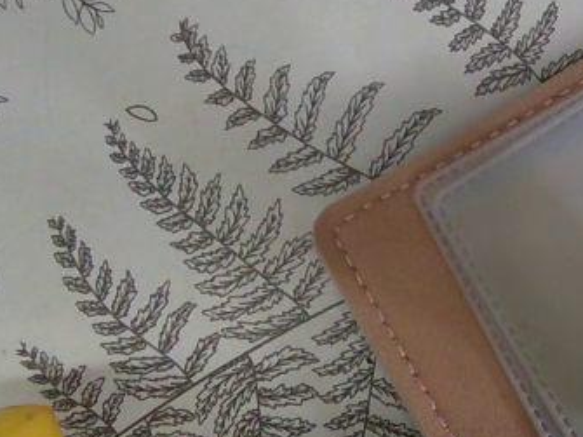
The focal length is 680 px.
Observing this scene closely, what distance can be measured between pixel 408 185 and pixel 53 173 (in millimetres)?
58

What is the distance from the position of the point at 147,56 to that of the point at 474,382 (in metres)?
0.073

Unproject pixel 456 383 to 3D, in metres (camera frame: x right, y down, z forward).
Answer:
(0.025, 0.025, 0.101)

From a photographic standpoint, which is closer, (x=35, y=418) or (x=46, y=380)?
(x=35, y=418)

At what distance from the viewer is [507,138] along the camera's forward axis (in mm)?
99

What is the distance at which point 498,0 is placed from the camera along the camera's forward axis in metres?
0.101

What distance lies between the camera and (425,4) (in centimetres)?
10.4

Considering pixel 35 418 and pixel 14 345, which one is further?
pixel 14 345

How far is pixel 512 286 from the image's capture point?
0.100 meters

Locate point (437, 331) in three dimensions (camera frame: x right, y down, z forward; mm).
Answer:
(22, 17, 102)

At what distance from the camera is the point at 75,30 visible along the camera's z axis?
4.55 inches

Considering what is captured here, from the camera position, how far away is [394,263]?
4.05 inches

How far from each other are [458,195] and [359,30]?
1.20 inches

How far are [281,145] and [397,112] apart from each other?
19 millimetres

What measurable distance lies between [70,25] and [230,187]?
38 millimetres

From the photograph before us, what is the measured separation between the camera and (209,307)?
0.111 meters

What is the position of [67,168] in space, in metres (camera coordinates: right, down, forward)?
(-0.036, -0.008, 0.116)

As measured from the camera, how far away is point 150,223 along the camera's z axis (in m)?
0.113

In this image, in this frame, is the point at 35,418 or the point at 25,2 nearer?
the point at 35,418

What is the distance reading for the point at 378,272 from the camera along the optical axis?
103 millimetres

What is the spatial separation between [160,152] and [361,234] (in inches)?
1.38
